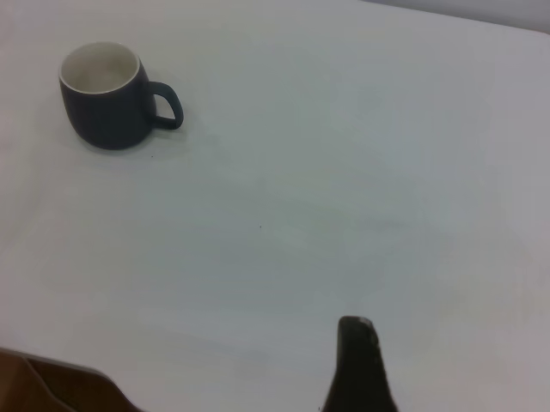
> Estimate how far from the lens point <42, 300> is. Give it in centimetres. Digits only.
49.5
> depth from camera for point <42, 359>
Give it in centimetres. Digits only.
46.7
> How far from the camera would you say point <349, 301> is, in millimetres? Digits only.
499
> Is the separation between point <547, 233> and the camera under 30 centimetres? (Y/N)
N
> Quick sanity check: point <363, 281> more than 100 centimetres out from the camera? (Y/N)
N
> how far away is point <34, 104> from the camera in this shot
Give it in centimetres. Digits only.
62.6
